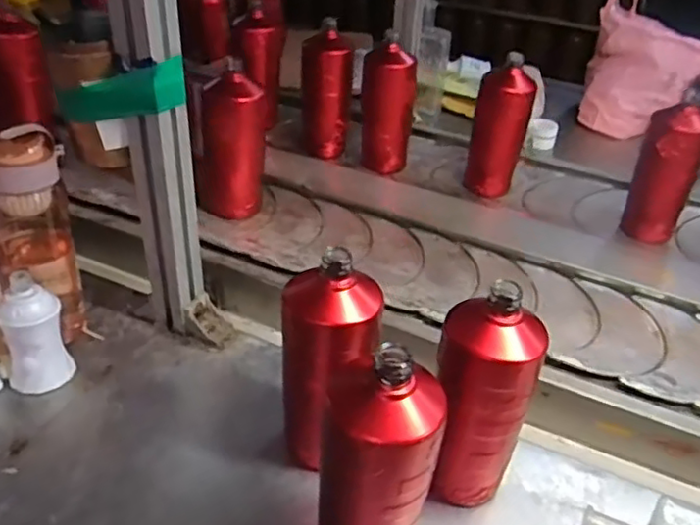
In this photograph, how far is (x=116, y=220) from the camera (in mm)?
872

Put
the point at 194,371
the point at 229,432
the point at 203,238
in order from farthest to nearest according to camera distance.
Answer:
1. the point at 203,238
2. the point at 194,371
3. the point at 229,432

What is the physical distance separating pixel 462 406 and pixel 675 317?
0.416 metres

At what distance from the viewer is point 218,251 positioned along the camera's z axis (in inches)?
32.43

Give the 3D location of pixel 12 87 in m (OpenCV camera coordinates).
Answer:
(-0.529, -0.275, 1.035)

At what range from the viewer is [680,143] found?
812 mm

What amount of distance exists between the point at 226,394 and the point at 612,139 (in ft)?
3.030

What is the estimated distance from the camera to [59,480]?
0.572m

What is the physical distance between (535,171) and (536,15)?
109.3 centimetres

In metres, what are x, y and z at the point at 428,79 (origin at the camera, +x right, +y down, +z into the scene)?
(0.154, -0.356, 1.243)

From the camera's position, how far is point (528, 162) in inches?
41.87

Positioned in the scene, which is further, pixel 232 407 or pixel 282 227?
pixel 282 227

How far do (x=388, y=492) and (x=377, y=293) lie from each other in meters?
0.166

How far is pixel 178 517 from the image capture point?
548 mm

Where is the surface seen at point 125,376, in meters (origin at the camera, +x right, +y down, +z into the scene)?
(-0.233, 0.118, 0.683)

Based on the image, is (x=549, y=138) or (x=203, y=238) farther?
(x=549, y=138)

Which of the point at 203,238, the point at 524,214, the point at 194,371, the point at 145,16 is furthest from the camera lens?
the point at 524,214

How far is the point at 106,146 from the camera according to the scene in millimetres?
627

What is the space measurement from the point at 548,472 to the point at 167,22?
0.542 meters

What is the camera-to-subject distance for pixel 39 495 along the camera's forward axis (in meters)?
0.560

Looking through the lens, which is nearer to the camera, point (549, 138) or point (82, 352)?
point (82, 352)

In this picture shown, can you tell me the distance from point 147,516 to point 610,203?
2.406 ft

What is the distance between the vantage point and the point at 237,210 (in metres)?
0.918
